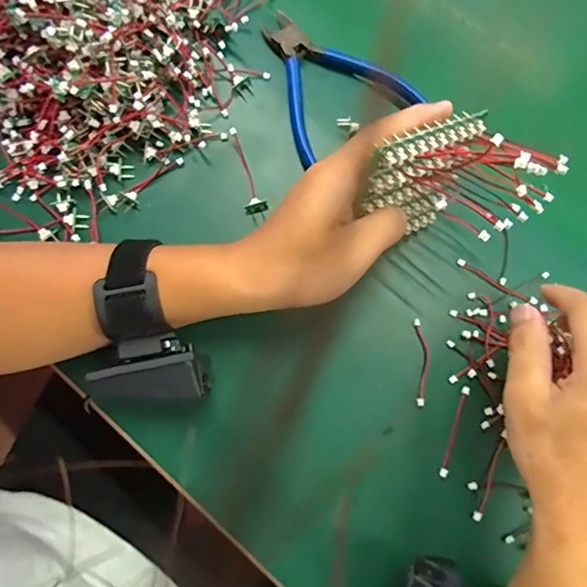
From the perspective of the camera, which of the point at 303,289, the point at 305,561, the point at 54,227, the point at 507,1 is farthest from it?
the point at 507,1

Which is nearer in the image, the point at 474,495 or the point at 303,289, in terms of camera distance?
the point at 303,289

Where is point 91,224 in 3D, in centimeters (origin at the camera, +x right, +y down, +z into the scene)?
(-14.2, -4.9, 35.1)

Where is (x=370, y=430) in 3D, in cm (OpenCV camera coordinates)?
(4.9, 8.8, 32.1)

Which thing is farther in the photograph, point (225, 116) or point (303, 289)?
point (225, 116)

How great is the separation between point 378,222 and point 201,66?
192 mm

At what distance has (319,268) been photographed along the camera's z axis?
0.26 m

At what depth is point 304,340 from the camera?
0.33 meters

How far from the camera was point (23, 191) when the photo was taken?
1.136 ft

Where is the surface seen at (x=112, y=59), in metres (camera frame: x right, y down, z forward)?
(-0.117, -0.151, 0.321)

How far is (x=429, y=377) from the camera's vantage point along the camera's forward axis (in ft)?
1.06

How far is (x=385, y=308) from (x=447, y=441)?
9.3 centimetres

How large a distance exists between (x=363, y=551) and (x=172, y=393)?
0.15 m

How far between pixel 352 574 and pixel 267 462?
0.08 m

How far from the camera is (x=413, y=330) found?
0.33 meters

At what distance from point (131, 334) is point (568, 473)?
23.5 cm

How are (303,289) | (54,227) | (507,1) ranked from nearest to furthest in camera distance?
(303,289)
(54,227)
(507,1)

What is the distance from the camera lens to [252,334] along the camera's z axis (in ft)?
1.09

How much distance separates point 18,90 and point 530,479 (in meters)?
0.38

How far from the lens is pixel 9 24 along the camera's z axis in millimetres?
308

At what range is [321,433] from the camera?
0.32 m

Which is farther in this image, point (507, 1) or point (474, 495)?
point (507, 1)

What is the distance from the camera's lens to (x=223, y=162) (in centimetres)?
36.5
